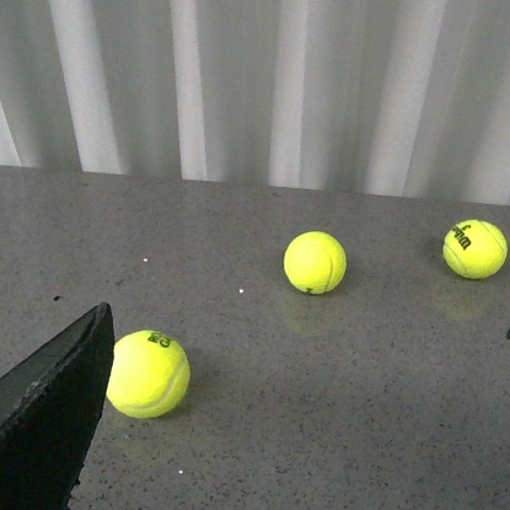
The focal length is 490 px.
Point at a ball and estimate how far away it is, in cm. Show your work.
Location: (149, 375)
Edges: (142, 417), (157, 332)
Size in pixels = sqrt((157 - 142)**2 + (417 - 332)**2) = 86 px
Actual size ~ 6.4 cm
Distance from the camera = focal length * actual size / size in pixels = 490 * 6.4 / 86 = 36.5 cm
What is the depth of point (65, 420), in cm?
8.0
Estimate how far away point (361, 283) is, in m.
0.552
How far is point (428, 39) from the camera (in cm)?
60.9
